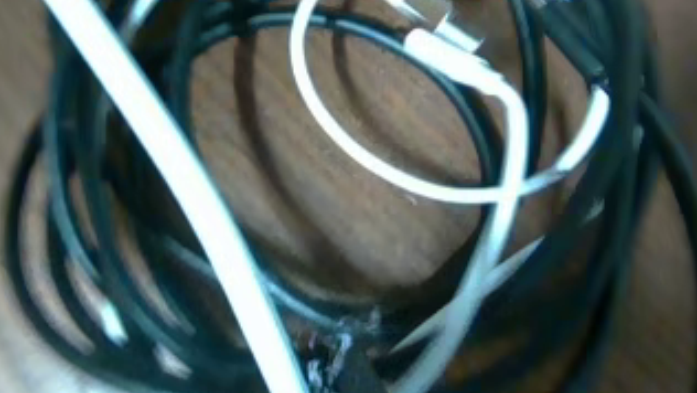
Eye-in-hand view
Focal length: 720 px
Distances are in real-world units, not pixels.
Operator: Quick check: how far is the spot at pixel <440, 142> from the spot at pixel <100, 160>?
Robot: 7.3 centimeters
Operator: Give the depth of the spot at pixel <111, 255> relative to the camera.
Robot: 14.4 centimeters
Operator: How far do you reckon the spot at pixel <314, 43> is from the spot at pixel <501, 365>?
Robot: 8.1 centimeters
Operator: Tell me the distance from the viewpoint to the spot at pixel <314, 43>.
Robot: 16.4 centimeters
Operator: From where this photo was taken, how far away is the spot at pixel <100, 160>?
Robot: 14.8 centimeters
